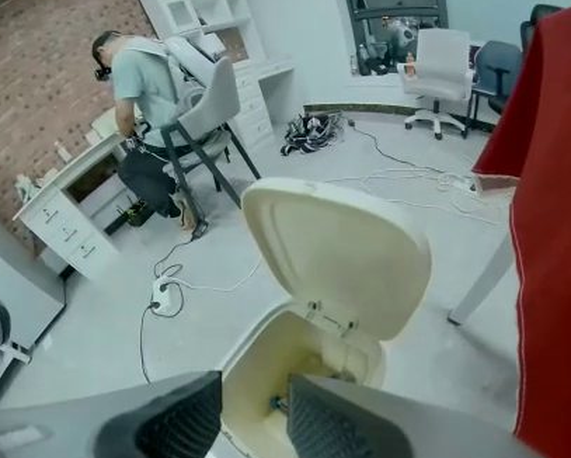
> Is the gap between the camera and pixel (320, 264) smaller than 50 centimeters?
Yes.
> What's the z-distance of pixel (198, 87) from the camera in centimeters?
85.6 centimeters.
> Which object lies further away from the lens, pixel (164, 194) or pixel (142, 222)?
Pixel (142, 222).
> Tell me the distance from the viewpoint to pixel (296, 235). Use centimeters.
20.5 centimeters.
> Checking: how far is pixel (115, 138) from my camera right now in centimeters?
116.1 centimeters.
> Quick one: depth of pixel (333, 156) in centimeters?
160.3 centimeters.
